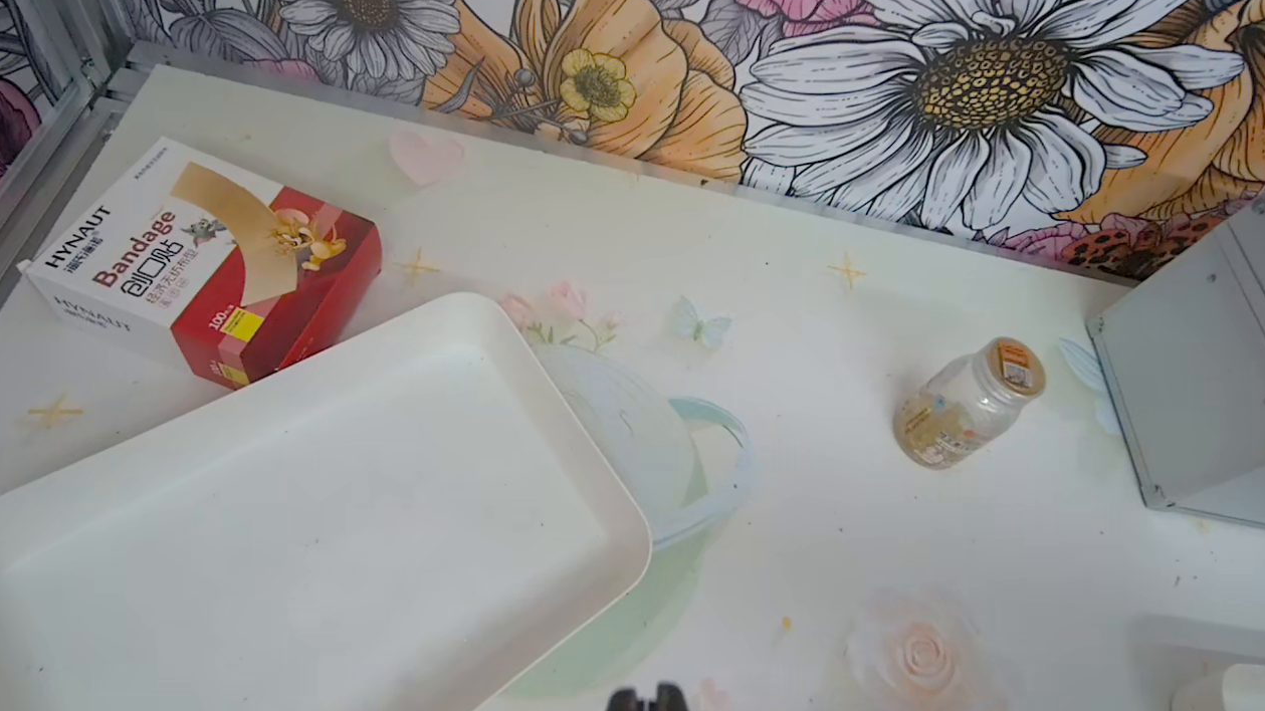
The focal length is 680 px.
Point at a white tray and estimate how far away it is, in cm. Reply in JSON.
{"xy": [221, 620], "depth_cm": 31.8}
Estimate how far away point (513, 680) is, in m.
0.310
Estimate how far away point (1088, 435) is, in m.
0.526
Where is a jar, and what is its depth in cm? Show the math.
Location: (978, 394)
Edges: (903, 449), (1035, 355)
Span in pixels = √((1035 - 903)² + (449 - 355)²) = 162 px
True span ≈ 10.3 cm
Distance from the camera = focal length · true span / span in pixels = 680 · 10.3 / 162 = 43.2 cm
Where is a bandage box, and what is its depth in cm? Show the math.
Location: (221, 272)
Edges: (162, 360), (240, 168)
Span in pixels = √((240 - 162)² + (360 - 168)²) = 207 px
True span ≈ 11.0 cm
Distance from the camera = focal length · true span / span in pixels = 680 · 11.0 / 207 = 36.1 cm
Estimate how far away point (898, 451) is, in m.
0.473
